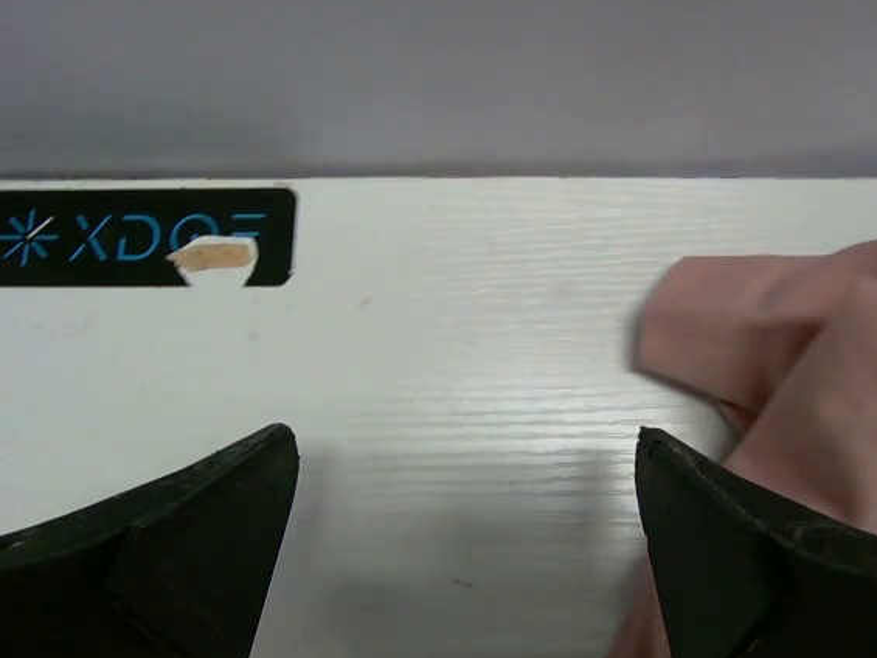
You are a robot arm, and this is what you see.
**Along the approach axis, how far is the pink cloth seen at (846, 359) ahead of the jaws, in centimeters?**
Approx. 1.1 cm.

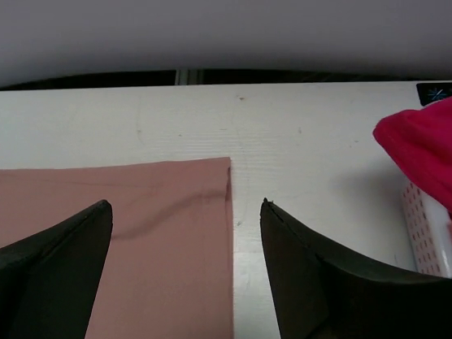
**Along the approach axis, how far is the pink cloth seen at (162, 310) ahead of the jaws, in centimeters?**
Approx. 0.9 cm.

